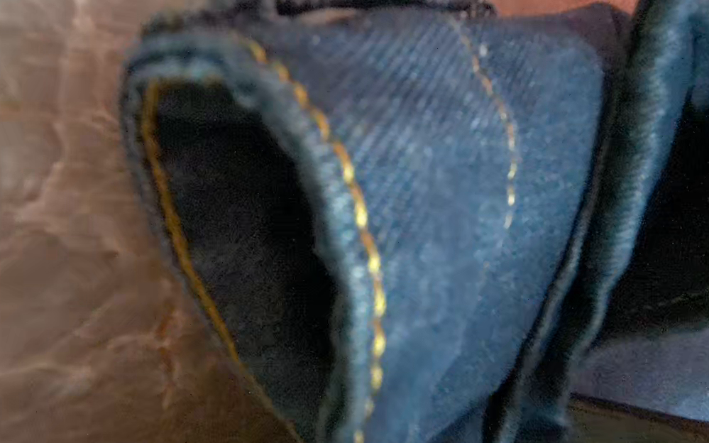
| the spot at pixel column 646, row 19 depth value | 9cm. |
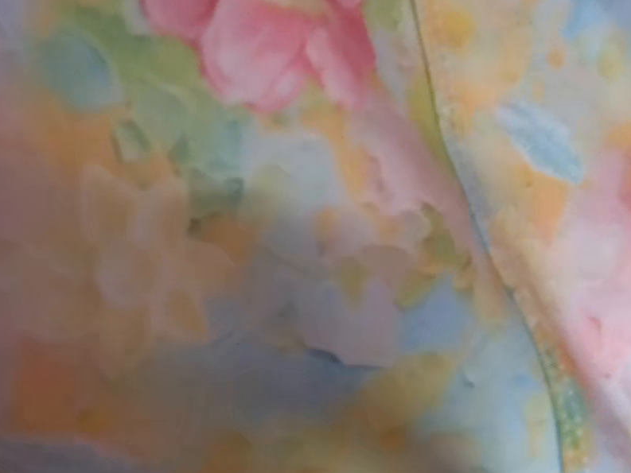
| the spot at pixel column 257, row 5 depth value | 9cm. |
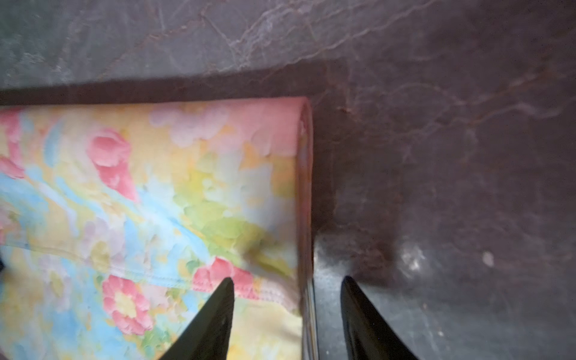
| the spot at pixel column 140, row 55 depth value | 11cm. |
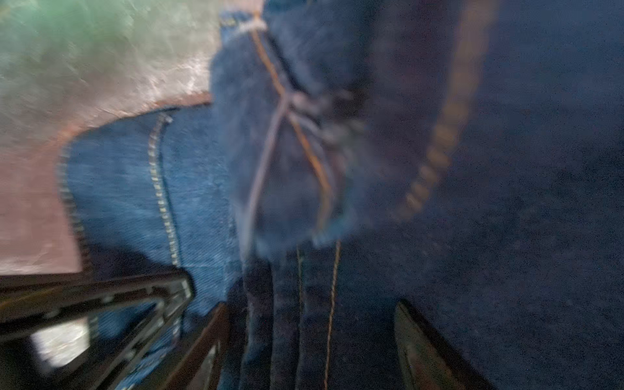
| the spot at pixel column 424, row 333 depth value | 7cm. |
